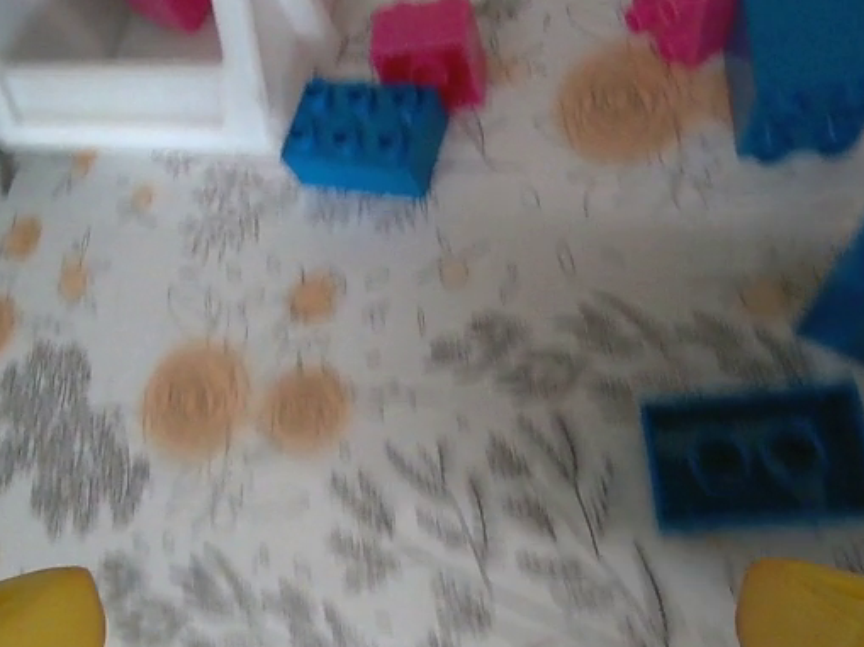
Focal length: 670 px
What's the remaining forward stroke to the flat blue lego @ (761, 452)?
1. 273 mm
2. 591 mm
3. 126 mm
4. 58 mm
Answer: 4
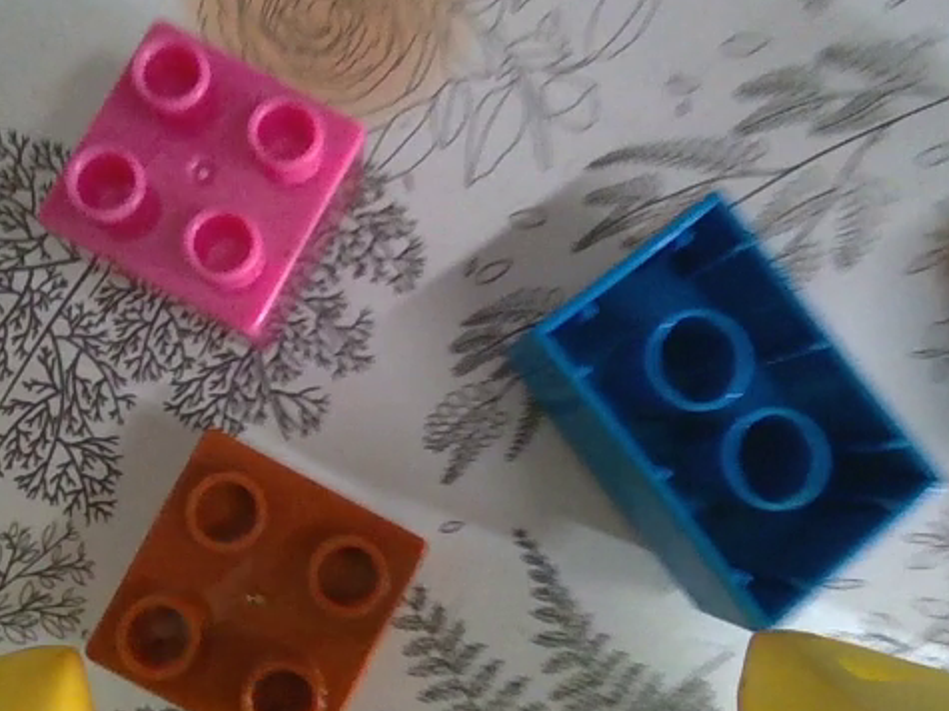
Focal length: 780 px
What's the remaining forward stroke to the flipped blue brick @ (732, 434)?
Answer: 18 mm
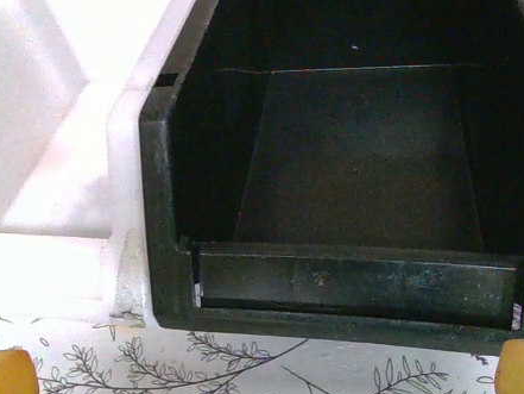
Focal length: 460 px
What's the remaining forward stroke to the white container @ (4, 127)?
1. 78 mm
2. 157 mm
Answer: 2
